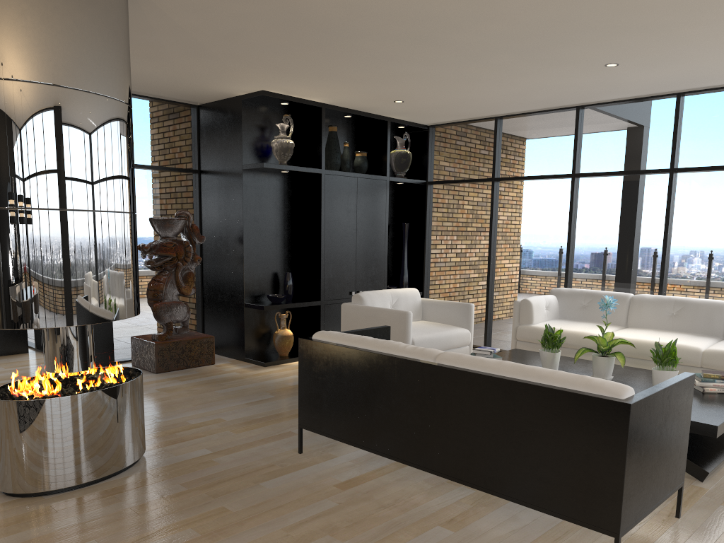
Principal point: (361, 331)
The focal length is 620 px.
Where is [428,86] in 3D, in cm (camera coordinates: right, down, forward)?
(62, -226, 577)

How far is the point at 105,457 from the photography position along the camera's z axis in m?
3.46

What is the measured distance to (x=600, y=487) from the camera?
259 centimetres

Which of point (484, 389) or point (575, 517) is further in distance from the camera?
point (484, 389)

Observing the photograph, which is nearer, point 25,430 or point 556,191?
point 25,430

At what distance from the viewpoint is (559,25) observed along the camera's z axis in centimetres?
403

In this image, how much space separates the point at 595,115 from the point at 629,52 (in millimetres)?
1913

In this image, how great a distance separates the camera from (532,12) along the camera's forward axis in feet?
12.4

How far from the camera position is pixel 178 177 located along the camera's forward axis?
22.3 feet

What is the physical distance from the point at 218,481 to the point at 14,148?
1989 millimetres

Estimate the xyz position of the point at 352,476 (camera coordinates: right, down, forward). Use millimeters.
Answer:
(-55, 843, 3614)

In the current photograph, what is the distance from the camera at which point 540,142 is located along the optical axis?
690cm

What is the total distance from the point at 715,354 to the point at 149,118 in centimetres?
579

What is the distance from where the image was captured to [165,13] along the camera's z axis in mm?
3929

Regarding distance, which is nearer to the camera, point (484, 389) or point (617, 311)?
point (484, 389)

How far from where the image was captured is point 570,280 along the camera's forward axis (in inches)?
268

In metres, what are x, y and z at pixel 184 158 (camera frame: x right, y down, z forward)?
(-1.94, -1.90, 6.84)

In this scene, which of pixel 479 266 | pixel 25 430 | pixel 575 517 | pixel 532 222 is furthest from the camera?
pixel 479 266

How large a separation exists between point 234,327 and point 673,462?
189 inches

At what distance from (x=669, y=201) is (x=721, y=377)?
2.38 metres

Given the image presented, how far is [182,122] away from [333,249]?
2.12 meters

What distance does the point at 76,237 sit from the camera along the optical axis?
3.19 m

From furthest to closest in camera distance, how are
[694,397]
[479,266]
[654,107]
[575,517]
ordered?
1. [479,266]
2. [654,107]
3. [694,397]
4. [575,517]
